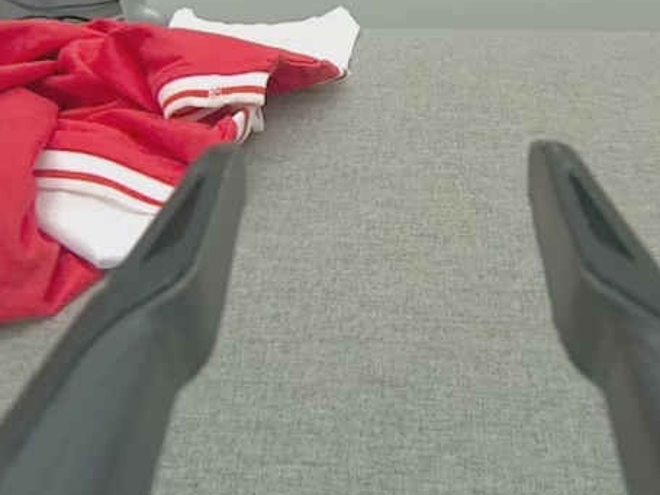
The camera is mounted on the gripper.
From the lens, the spot at <489, 489> is about 217 mm away.
The spot at <476, 23> has a depth from the camera of 621 mm.
Between the spot at <470, 363> and the spot at <408, 37>, the lens is nearest to the spot at <470, 363>.
The camera sees the spot at <573, 61> at a depth of 379 mm.
Seen from the camera, the spot at <289, 129> lies at a depth of 341 mm.
Measured from the camera, the spot at <479, 135> is 330 mm away.
distance from the spot at <289, 129> to the spot at <470, 363> is roughly 151 mm
